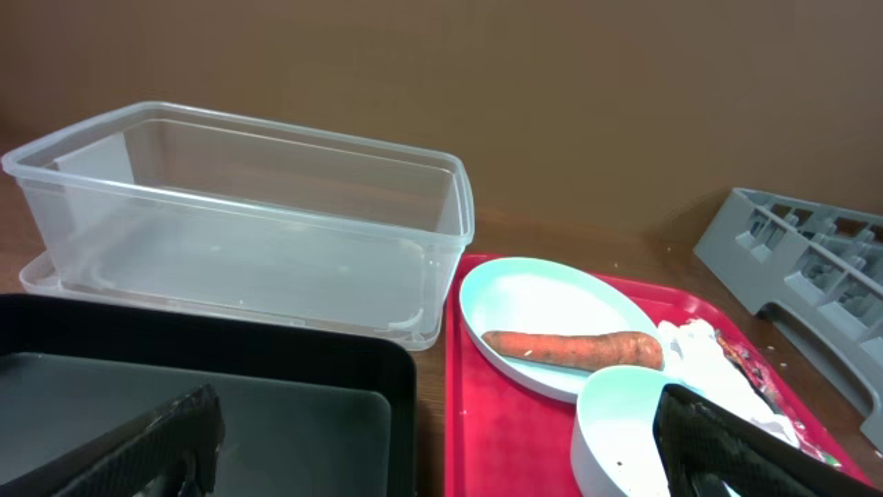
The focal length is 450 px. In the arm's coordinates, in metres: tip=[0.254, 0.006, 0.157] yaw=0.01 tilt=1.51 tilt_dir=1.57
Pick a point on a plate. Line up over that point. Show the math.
Plate: pixel (531, 298)
Going straight down, the gripper lands: below the image
Error right in the image ≈ 0.123 m
Error up in the image ≈ 0.293 m
Image right, in the arm's axes = (cos(yaw), sin(yaw)) = (cos(0.01), sin(0.01)) = (1.000, 0.010)
Image up, in the arm's axes = (-sin(yaw), cos(yaw)) = (-0.010, 1.000)
Move = error right × image right + error up × image up = 0.123 × (1.000, 0.010) + 0.293 × (-0.010, 1.000) = (0.120, 0.294) m
Target = tip + move = (0.254, 0.006) + (0.120, 0.294) = (0.374, 0.300) m
Length of the move = √(0.120² + 0.294²) = 0.318 m
Lined up already (within 0.02 m)? 0.318 ≥ 0.02, so no
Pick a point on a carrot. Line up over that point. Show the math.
Carrot: pixel (564, 349)
Going straight down, the gripper lands: below the image
Error right in the image ≈ 0.128 m
Error up in the image ≈ 0.201 m
Image right, in the arm's axes = (cos(yaw), sin(yaw)) = (cos(0.01), sin(0.01)) = (1.000, 0.010)
Image up, in the arm's axes = (-sin(yaw), cos(yaw)) = (-0.010, 1.000)
Move = error right × image right + error up × image up = 0.128 × (1.000, 0.010) + 0.201 × (-0.010, 1.000) = (0.126, 0.202) m
Target = tip + move = (0.254, 0.006) + (0.126, 0.202) = (0.380, 0.208) m
Length of the move = √(0.126² + 0.202²) = 0.238 m
Lined up already (within 0.02 m)? 0.238 ≥ 0.02, so no
